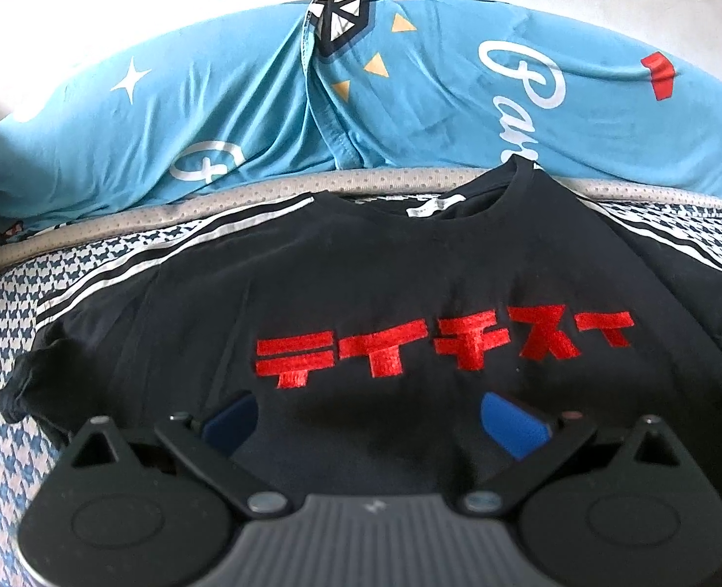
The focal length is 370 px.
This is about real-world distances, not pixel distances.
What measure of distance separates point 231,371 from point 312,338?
46 mm

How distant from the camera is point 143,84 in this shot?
0.26m

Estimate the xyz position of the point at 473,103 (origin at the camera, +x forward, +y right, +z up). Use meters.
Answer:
(0.269, 0.093, 0.162)

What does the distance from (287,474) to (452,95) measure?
0.962ft

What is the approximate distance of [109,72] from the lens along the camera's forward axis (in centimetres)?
25.3

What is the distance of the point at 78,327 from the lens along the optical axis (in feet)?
0.66

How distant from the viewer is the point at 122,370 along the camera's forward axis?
0.18m

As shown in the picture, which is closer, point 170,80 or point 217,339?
point 217,339

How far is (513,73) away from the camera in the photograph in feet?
0.83

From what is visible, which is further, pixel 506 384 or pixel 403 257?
pixel 403 257

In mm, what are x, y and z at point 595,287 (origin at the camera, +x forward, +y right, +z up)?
(192, 143, 5)

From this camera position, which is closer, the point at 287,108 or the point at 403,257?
the point at 403,257

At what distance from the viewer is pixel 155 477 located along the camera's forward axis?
0.198 feet

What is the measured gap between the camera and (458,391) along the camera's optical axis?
16.2 centimetres

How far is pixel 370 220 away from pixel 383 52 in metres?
0.15

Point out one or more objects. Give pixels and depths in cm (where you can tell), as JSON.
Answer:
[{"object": "blue blanket", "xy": [219, 108], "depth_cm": 27.3}, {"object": "grey dotted edging", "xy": [268, 191], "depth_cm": 29.0}, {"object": "houndstooth bed cover", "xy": [18, 290]}, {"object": "black T-shirt", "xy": [415, 284], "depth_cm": 20.2}, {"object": "red lettering", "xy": [440, 343], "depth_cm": 17.8}]

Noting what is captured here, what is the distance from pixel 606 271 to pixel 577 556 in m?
0.21

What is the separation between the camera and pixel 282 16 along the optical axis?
0.807 ft
